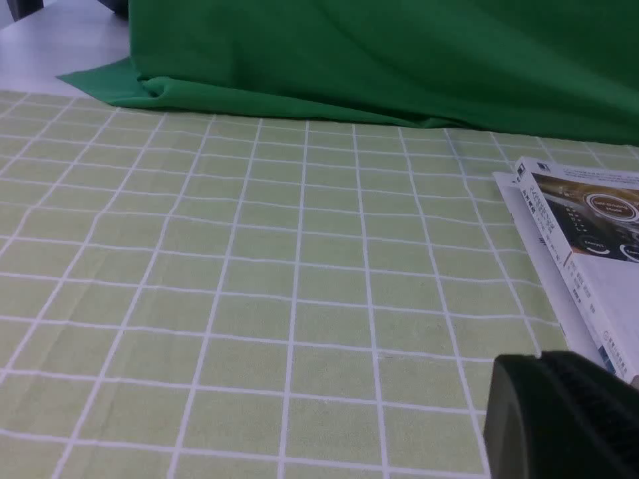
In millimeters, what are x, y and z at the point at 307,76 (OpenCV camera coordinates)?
(-13, -172, 634)

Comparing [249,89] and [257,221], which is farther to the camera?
[249,89]

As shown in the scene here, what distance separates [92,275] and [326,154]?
0.844 ft

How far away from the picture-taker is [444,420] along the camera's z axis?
31.5 centimetres

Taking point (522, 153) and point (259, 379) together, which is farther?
point (522, 153)

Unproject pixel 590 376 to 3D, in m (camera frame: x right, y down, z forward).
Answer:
(0.047, 0.024, 0.106)

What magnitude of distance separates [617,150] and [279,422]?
0.49 metres

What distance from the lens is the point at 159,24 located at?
2.002ft

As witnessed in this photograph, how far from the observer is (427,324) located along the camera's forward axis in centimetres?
37.6

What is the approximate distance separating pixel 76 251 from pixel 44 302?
0.06 m

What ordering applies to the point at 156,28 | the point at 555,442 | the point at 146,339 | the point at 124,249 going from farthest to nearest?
the point at 156,28 > the point at 124,249 > the point at 146,339 > the point at 555,442

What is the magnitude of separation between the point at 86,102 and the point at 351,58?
0.29m

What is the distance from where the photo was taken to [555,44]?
0.62 m

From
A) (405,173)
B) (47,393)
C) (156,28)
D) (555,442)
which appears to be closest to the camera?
(555,442)

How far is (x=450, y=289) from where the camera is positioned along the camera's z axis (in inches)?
16.08

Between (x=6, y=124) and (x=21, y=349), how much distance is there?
33.4 centimetres

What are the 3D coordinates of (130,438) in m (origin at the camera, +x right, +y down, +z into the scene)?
(-0.093, 0.098, 0.294)

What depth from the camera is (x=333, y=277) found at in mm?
412

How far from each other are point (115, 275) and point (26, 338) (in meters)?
0.07

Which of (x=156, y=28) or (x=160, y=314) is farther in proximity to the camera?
(x=156, y=28)

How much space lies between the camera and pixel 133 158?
544mm

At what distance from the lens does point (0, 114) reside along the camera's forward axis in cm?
60.8

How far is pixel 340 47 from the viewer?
62.0 centimetres
